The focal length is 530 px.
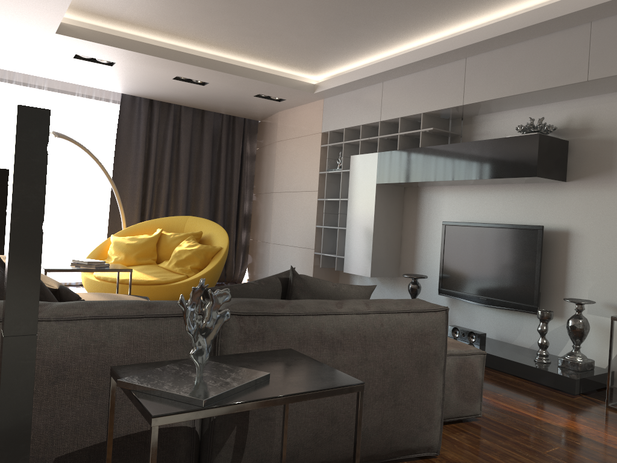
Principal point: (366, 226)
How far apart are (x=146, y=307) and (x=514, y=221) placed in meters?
3.32

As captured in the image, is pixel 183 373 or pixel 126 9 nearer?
pixel 183 373

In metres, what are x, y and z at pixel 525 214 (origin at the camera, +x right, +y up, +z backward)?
(1.32, 0.09, -4.40)

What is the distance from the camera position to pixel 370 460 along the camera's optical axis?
2.23 metres

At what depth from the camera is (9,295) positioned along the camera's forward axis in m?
1.33

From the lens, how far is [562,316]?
408 centimetres

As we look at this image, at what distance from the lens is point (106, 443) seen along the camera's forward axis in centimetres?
155

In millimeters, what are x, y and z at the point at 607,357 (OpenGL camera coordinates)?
(1718, -934, -3782)

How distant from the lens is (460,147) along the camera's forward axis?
451 centimetres

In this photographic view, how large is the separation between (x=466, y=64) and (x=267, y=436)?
353 cm

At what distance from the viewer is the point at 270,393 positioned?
1403mm

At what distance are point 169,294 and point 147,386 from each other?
396cm

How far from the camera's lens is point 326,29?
4.57 meters

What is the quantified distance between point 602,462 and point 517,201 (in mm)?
2417

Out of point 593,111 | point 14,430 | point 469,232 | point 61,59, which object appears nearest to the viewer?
point 14,430

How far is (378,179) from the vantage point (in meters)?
5.40

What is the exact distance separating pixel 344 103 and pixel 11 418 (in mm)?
5020

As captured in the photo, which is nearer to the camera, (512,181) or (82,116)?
(512,181)

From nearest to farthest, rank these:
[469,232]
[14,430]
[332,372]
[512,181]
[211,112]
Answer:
[14,430], [332,372], [512,181], [469,232], [211,112]

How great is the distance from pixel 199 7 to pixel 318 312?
10.6ft

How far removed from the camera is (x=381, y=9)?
4.07m

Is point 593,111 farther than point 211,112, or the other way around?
point 211,112

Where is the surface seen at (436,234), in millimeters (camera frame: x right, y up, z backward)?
(688, -79, -5227)
